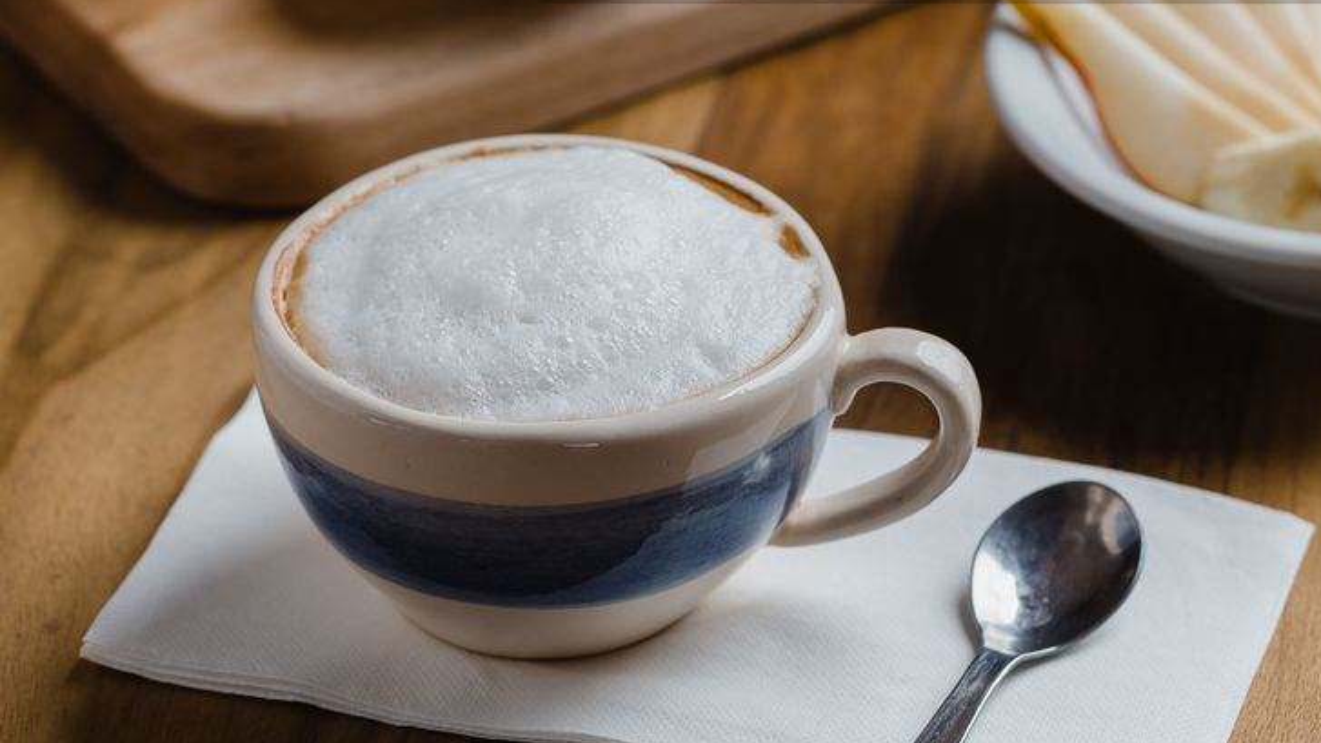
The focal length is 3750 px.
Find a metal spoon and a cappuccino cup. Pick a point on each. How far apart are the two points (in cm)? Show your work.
Metal spoon: at (1018, 624), depth ≈ 61.7 cm
Cappuccino cup: at (575, 387), depth ≈ 57.8 cm
Gap in the image plane ≈ 8.3 cm
Depth gap = 61.7 − 57.8 = 3.9 cm
Distance = √(gap in the image plane² + depth gap²) = √(8.3² + 3.9²) = 9.2 cm
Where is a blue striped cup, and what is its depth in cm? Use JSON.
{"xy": [589, 478], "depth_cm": 57.2}
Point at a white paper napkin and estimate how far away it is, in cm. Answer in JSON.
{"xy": [762, 647], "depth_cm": 61.5}
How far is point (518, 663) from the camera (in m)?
0.61
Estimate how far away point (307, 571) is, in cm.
62.8
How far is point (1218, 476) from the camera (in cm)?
66.3
